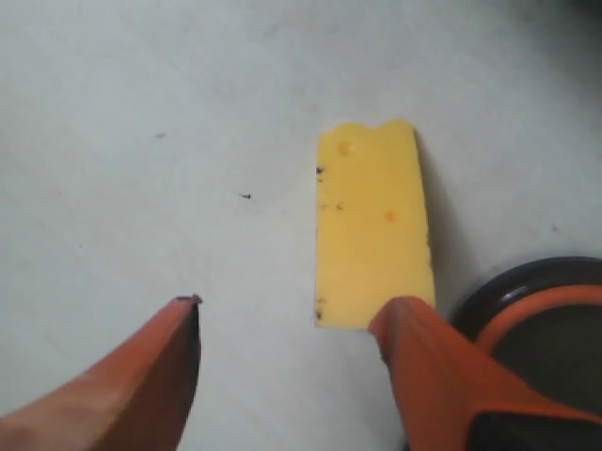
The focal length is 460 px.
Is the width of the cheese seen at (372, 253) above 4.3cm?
no
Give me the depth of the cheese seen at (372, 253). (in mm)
134
